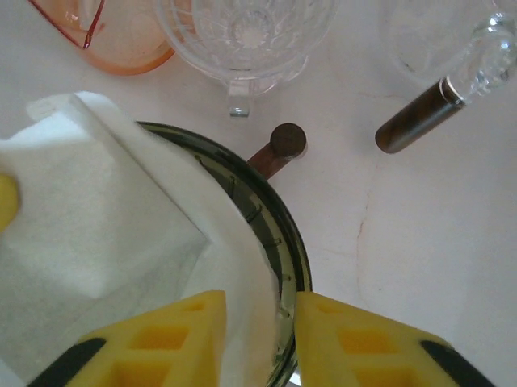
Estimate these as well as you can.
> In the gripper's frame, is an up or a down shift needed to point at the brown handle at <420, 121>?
up
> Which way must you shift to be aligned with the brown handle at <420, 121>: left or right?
right
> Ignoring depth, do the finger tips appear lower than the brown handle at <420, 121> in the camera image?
yes
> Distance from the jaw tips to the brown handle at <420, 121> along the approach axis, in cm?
11.9 centimetres
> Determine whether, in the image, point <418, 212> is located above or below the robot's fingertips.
above
